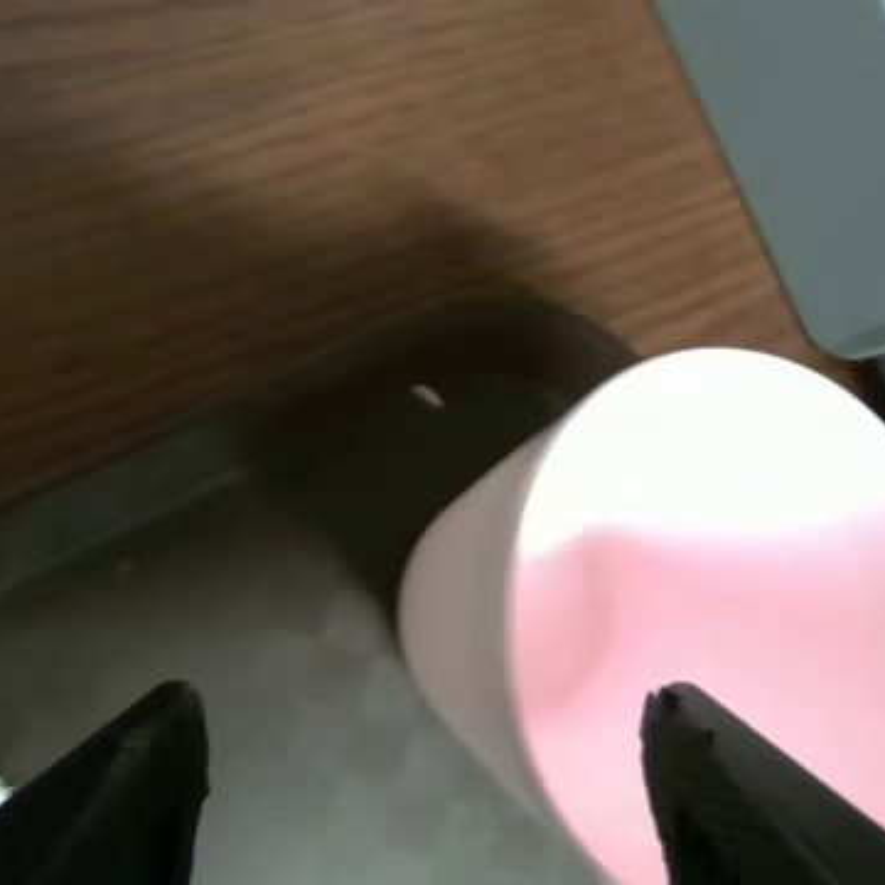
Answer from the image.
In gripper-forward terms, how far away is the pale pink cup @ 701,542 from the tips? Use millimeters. 61 mm
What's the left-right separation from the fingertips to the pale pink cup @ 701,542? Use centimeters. right 5.3 cm
